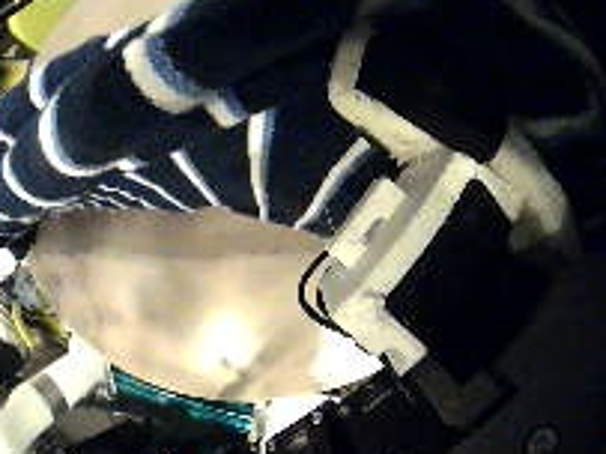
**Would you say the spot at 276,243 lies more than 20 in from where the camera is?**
no

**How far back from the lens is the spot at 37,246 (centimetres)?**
23 cm

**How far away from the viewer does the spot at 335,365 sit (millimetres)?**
240 mm

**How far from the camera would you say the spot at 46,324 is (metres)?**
0.79 m

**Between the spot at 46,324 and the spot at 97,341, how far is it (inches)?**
61 in

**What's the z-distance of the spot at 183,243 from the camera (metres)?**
0.23 m

